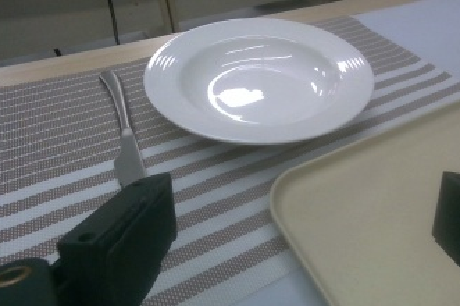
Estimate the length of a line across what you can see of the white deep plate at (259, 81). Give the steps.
Physical span ≈ 20.3 cm
Edge pixels: (145, 81), (373, 81)
Span in the image = 373 − 145 = 228 px
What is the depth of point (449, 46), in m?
0.397
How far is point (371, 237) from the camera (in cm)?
20.7
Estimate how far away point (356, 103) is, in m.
0.255
